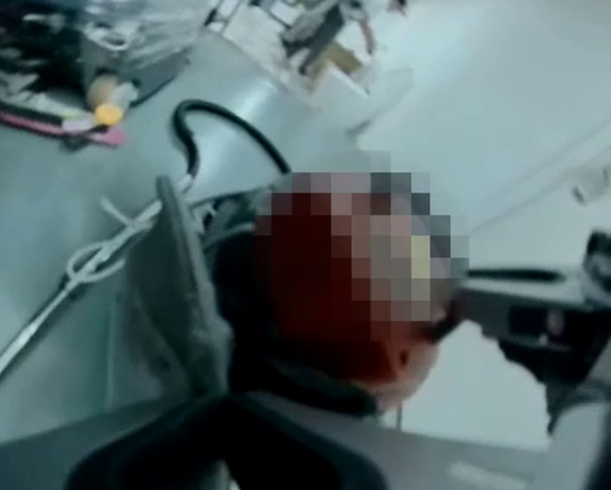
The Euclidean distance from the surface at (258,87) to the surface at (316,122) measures 478 mm.
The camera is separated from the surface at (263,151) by 999 mm.
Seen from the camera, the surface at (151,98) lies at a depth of 710 mm.
